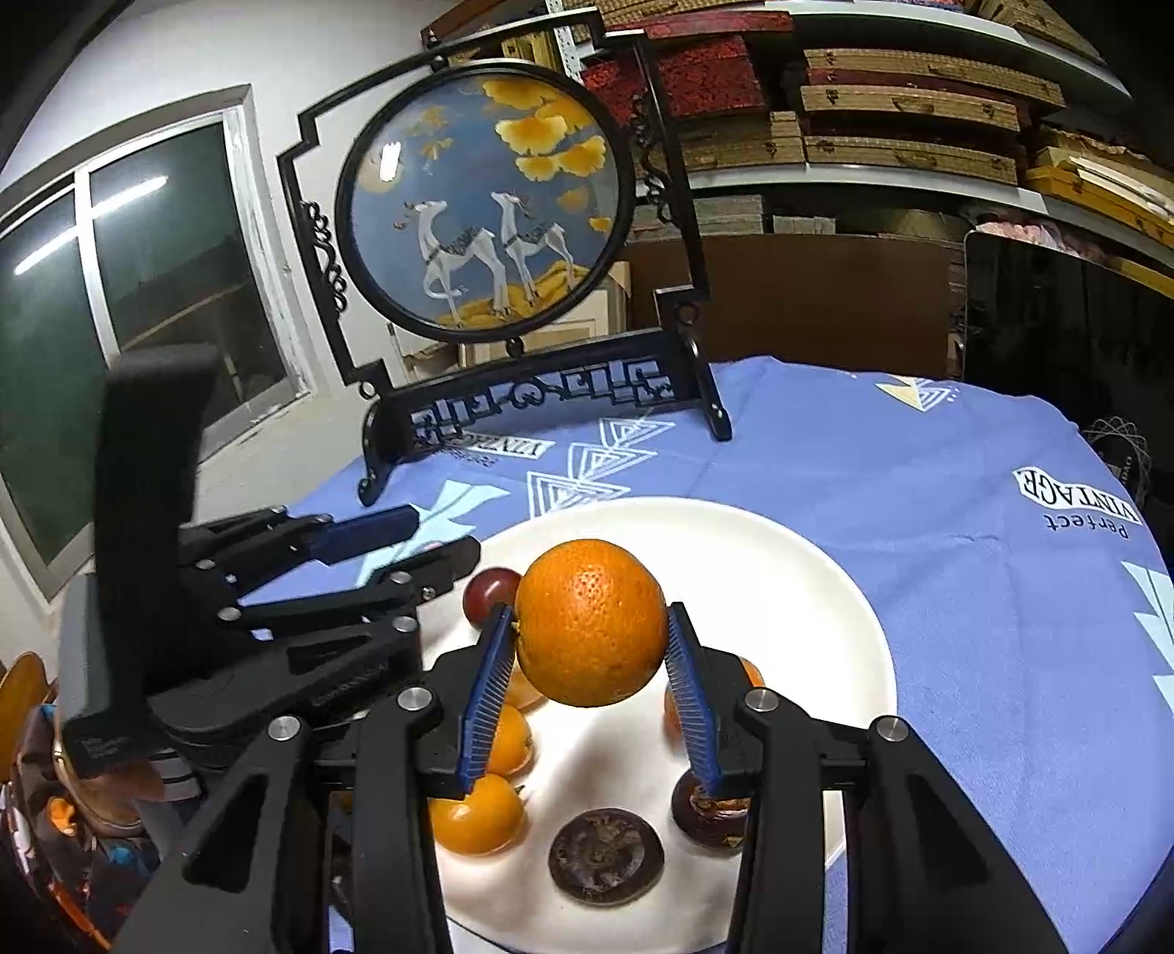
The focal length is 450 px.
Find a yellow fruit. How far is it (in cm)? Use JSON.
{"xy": [588, 607], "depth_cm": 11.1}
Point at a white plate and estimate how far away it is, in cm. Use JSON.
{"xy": [760, 594], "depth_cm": 23.4}
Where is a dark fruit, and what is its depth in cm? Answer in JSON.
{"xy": [605, 859], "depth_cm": 12.2}
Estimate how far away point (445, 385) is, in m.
0.46
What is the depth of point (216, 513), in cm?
95.5
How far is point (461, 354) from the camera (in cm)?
145.6
